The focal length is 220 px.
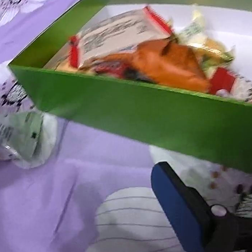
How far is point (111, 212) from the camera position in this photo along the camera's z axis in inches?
6.20

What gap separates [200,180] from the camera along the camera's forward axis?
6.35 inches

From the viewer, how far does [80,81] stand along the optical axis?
0.159 meters

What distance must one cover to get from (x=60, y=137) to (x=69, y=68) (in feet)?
0.232

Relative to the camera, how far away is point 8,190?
0.181m

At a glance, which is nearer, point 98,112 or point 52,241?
point 52,241

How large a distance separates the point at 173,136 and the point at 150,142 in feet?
0.088

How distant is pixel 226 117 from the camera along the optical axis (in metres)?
0.122

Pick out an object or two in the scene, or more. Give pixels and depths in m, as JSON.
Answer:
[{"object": "pale crinkled snack packet", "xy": [11, 137], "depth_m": 0.188}, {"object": "green box", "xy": [174, 116], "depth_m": 0.144}]

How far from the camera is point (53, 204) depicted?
0.550 ft

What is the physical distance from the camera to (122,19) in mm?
194

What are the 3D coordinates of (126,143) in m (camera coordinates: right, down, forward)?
(0.001, 0.015, 0.197)

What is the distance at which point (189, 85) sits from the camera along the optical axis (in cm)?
12.8

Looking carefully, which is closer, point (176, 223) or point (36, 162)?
point (176, 223)

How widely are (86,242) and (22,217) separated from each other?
61 millimetres

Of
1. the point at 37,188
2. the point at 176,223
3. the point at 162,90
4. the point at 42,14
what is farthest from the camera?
the point at 42,14

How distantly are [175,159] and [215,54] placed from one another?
10.6cm

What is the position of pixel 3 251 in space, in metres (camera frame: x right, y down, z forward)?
(-0.090, 0.107, 0.139)
